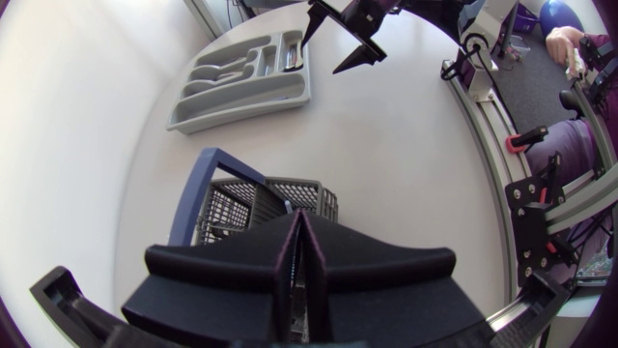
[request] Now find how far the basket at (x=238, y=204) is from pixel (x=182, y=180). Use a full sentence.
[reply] Going straight from pixel (x=182, y=180) to the basket at (x=238, y=204) covers 21.9 cm.
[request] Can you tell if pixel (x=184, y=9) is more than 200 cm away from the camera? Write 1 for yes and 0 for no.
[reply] 0
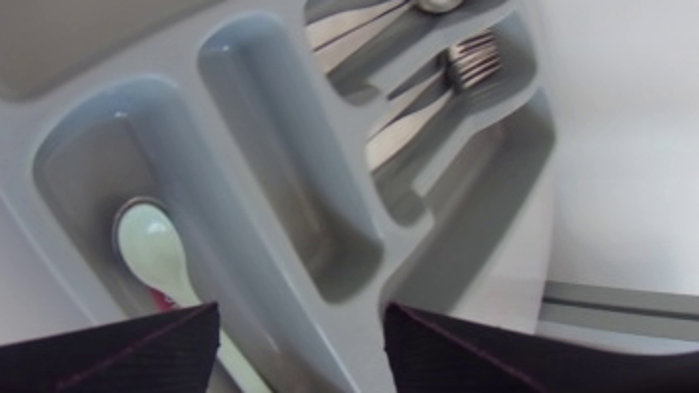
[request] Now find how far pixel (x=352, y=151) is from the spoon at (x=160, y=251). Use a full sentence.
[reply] Going straight from the spoon at (x=160, y=251) to pixel (x=352, y=151) covers 8.9 cm.
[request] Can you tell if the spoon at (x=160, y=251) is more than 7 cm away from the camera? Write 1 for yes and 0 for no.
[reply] 1
